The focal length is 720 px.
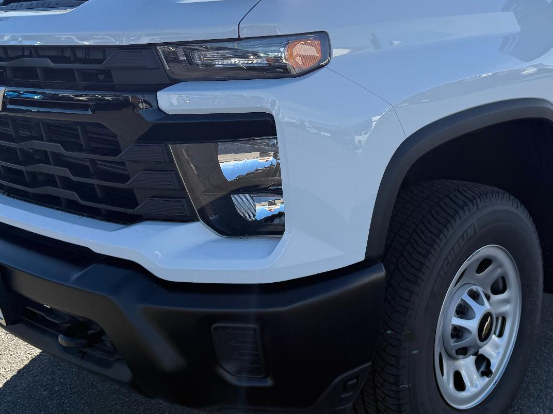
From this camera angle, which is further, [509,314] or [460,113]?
[509,314]

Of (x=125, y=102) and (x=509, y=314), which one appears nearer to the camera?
(x=125, y=102)

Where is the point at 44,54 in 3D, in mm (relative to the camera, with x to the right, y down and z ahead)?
(-626, -416, 2008)

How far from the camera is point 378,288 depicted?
1.83 metres

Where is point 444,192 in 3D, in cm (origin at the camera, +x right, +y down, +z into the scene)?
(50, -4, 211)

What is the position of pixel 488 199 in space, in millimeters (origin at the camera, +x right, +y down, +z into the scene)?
(648, -23, 2152)

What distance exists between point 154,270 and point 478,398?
1239mm

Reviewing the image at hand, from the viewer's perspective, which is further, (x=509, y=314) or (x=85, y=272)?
(x=509, y=314)

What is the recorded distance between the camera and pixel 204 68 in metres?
1.75

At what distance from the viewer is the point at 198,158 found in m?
1.76

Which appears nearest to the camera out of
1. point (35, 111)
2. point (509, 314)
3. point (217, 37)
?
point (217, 37)

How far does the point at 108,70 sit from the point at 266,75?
41 centimetres

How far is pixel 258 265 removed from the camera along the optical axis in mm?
1700

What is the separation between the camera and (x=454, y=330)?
228 centimetres

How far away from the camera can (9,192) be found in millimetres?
2380

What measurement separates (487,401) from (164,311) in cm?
123

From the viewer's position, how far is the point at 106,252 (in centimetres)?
188

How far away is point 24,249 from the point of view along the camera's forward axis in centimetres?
214

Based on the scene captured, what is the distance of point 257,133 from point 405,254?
1.88 ft

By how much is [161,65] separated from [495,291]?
1373 millimetres

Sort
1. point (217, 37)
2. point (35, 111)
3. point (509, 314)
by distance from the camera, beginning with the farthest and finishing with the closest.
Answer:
point (509, 314) → point (35, 111) → point (217, 37)

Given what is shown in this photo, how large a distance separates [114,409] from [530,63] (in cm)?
197

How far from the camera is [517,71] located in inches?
85.4
